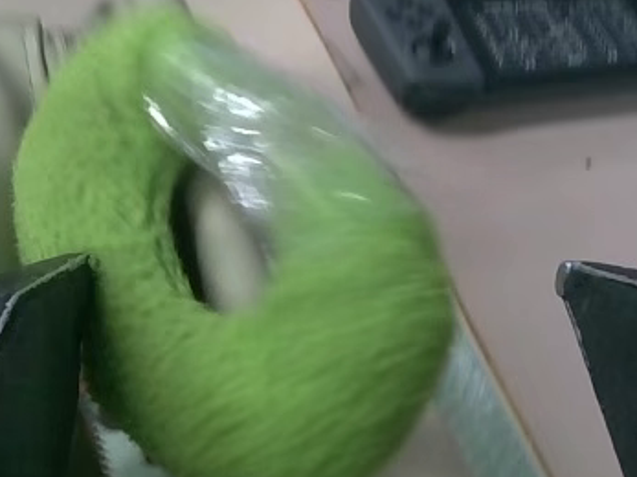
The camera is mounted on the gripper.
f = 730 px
Prompt: How wide is the green plush keychain at <272, 402>, so I know how far to open the claw? Reply in plain English.
Response: Looks like 1.9 in.

